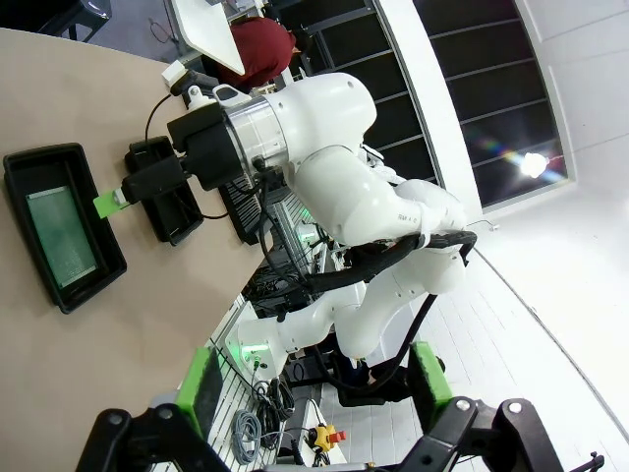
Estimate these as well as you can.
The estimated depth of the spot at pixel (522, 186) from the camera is 4.94m.
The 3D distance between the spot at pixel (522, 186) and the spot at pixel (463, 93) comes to 1.73m.
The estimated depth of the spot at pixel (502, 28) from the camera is 4.23m.
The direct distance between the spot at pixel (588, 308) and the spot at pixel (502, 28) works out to 4.25m.
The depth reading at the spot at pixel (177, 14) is 0.91m.
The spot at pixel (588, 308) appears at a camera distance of 2.58m.
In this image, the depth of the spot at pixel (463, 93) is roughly 4.70m.
